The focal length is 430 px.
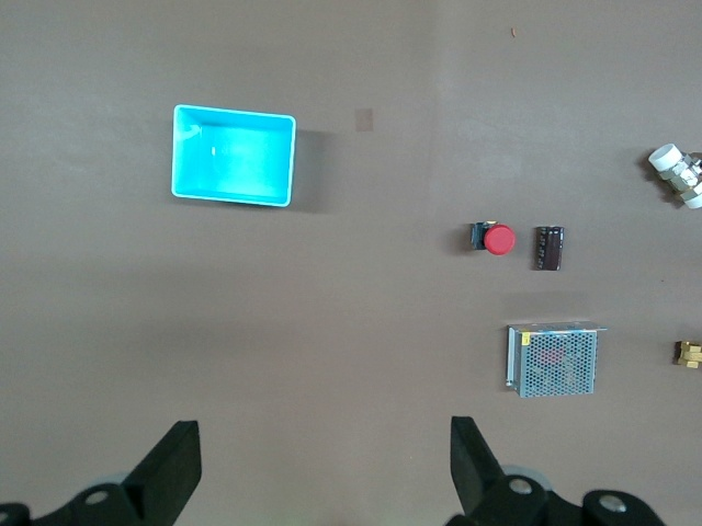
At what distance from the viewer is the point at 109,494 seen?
0.342 feet

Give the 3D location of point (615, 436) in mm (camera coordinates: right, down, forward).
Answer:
(415, 268, 668)

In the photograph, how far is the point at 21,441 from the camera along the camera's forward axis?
24.89 inches

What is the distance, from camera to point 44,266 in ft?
1.943

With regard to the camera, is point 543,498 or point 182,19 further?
point 182,19

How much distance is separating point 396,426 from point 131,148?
1.816 feet

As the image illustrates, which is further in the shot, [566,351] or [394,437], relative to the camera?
[394,437]

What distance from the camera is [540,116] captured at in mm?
584

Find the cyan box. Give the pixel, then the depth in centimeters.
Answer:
[234, 157], 57.6 centimeters

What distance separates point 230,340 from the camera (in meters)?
0.619

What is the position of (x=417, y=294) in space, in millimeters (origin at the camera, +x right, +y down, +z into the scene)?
(91, 38, 619)

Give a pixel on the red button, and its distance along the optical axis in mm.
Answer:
[495, 239], 531 mm

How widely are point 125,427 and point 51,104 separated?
0.468 meters

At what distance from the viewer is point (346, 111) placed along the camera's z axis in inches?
22.60

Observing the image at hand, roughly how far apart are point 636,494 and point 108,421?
0.843m

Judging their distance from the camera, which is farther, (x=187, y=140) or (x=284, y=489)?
(x=284, y=489)

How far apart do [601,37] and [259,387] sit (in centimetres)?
68.6

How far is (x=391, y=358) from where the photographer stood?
2.078 ft

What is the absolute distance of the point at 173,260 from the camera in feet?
1.962
